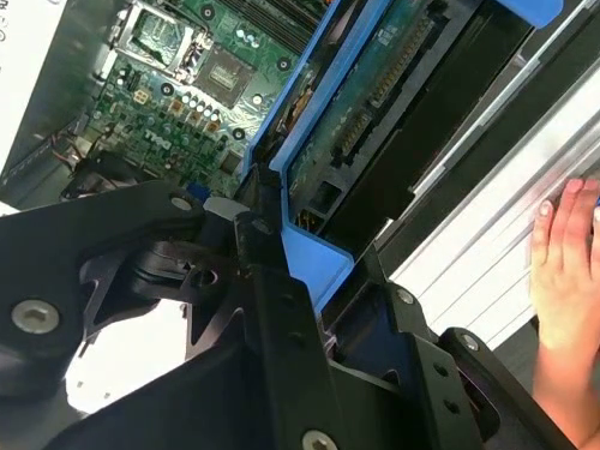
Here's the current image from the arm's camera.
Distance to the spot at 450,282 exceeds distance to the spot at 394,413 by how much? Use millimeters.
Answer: 471
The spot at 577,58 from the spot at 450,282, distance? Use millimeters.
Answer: 330
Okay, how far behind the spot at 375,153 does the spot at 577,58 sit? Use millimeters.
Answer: 142
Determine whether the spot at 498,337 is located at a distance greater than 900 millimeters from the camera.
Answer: No
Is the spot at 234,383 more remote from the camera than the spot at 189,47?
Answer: No
